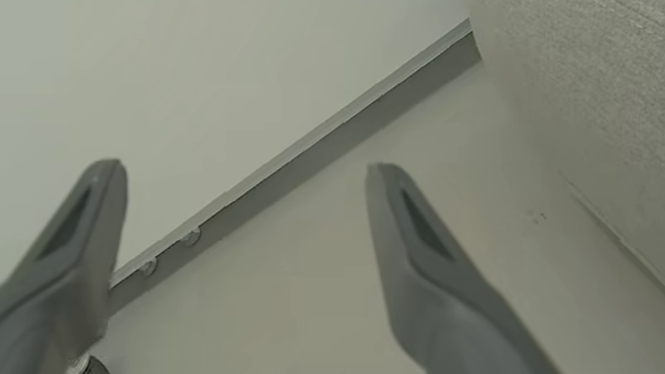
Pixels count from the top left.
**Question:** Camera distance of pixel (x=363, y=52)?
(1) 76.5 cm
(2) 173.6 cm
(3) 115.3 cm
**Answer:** (1) 76.5 cm

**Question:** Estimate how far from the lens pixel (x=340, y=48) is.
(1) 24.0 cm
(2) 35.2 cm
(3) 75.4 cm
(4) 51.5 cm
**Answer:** (3) 75.4 cm

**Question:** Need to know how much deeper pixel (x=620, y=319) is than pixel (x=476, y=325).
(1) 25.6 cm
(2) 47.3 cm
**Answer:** (2) 47.3 cm

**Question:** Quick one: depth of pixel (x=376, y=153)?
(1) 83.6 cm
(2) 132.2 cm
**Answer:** (1) 83.6 cm

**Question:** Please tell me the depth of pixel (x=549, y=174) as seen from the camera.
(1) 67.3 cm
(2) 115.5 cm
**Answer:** (1) 67.3 cm

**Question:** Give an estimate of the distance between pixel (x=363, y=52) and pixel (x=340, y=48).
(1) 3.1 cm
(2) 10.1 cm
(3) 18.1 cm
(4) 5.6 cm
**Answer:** (1) 3.1 cm

